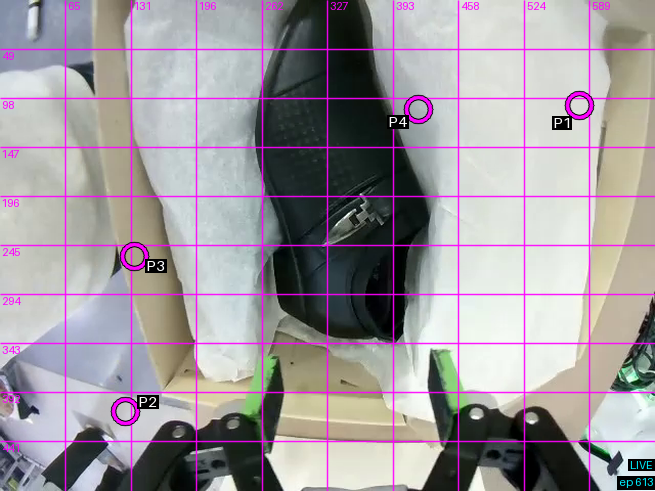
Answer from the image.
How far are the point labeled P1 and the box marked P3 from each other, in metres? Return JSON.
{"value_m": 0.346}
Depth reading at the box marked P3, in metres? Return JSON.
{"value_m": 0.245}
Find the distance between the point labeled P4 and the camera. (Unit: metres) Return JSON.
{"value_m": 0.186}
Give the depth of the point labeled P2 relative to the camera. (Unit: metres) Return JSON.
{"value_m": 2.050}
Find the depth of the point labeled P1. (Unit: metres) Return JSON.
{"value_m": 0.212}
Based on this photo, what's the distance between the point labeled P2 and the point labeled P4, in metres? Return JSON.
{"value_m": 2.579}
